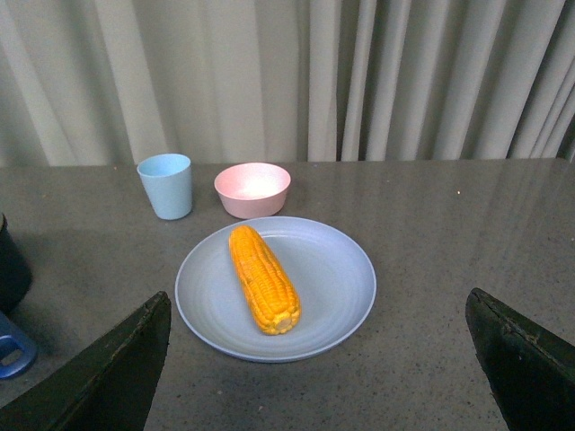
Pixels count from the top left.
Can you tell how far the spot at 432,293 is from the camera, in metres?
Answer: Close to 0.418 metres.
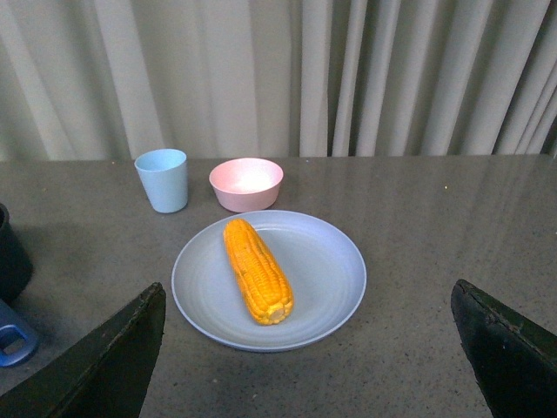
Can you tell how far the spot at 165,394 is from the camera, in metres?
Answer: Close to 0.307 metres.
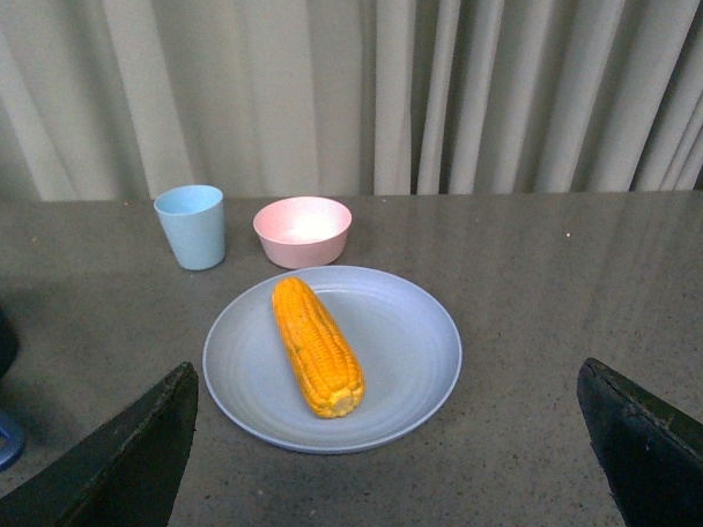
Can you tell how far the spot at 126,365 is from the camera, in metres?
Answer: Close to 0.416 metres.
